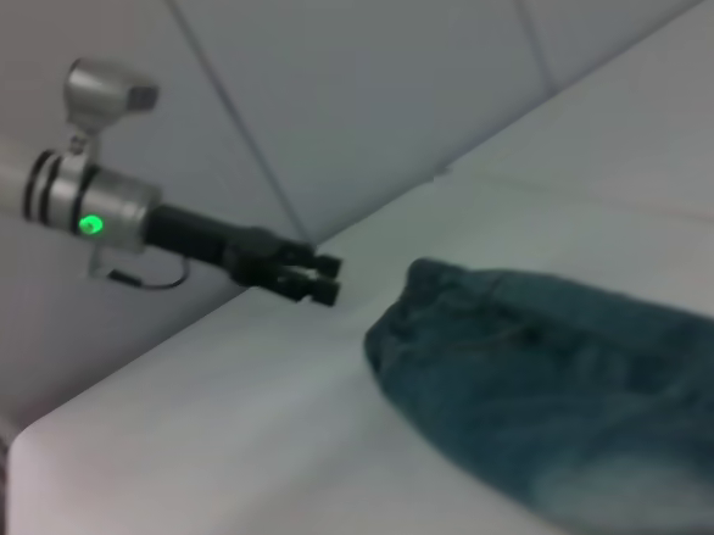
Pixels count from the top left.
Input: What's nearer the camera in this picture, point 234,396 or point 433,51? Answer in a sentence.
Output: Comparing how far point 234,396 and point 433,51 are from the camera, the nearer is point 234,396.
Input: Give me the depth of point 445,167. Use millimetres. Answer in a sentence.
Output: In camera coordinates, point 445,167 has a depth of 952mm.
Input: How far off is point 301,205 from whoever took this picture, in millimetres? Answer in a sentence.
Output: Point 301,205 has a depth from the camera of 899mm.
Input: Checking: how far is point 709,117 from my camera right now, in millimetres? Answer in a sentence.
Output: The depth of point 709,117 is 720mm.
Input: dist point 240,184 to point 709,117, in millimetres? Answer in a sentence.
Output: The estimated distance from point 709,117 to point 240,184 is 501mm.
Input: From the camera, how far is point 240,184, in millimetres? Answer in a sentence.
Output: Point 240,184 is at a depth of 862mm.
